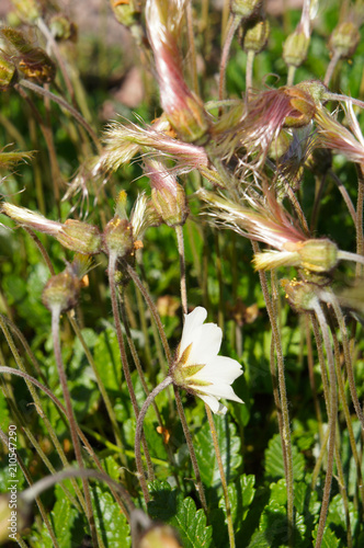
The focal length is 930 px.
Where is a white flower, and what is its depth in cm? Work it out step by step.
Pixel: (205, 363)
Edges: (190, 314), (220, 413)
Apparent size = √((220 - 190)² + (413 - 314)²) = 103 px
Physical size ≈ 2.7 cm
Depth = focal length × physical size / apparent size = 930 × 2.7 / 103 = 24.4 cm
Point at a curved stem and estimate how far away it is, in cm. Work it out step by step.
Pixel: (123, 353)
Edges: (110, 254), (151, 478)
Apparent size = √((151 - 110)² + (478 - 254)²) = 228 px
Physical size ≈ 5.8 cm
Depth = focal length × physical size / apparent size = 930 × 5.8 / 228 = 23.7 cm
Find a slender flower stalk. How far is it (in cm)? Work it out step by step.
Pixel: (282, 399)
Edges: (253, 241), (291, 546)
Apparent size = √((291 - 253)² + (546 - 241)²) = 307 px
Physical size ≈ 8.5 cm
Depth = focal length × physical size / apparent size = 930 × 8.5 / 307 = 25.7 cm
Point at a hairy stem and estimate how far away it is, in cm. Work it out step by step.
Pixel: (140, 434)
Edges: (146, 502), (166, 377)
Apparent size = √((166 - 146)² + (502 - 377)²) = 127 px
Physical size ≈ 3.3 cm
Depth = focal length × physical size / apparent size = 930 × 3.3 / 127 = 24.2 cm
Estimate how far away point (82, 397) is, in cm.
33.8
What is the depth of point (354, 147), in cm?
24.4
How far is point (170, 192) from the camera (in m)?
0.263
